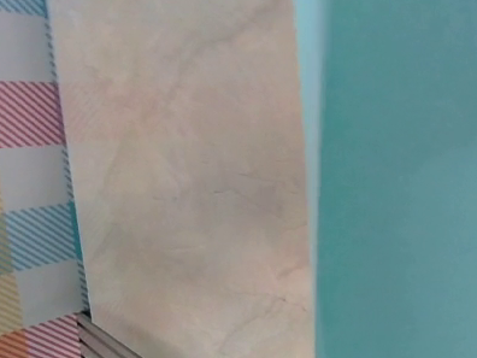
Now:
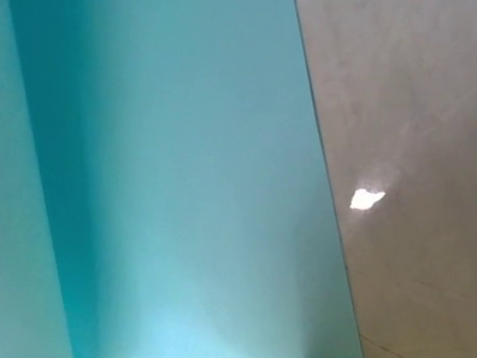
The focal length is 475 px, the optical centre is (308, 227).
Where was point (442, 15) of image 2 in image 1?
out of view
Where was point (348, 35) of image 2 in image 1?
out of view
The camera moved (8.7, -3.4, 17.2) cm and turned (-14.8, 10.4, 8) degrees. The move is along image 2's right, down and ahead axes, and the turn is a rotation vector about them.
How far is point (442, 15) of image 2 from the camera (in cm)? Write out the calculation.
Same point in image 1: out of view, so can't triangulate
Estimated depth: about 4.9 cm
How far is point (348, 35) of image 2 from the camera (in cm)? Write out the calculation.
Same point in image 1: out of view, so can't triangulate
Estimated depth: about 5.6 cm
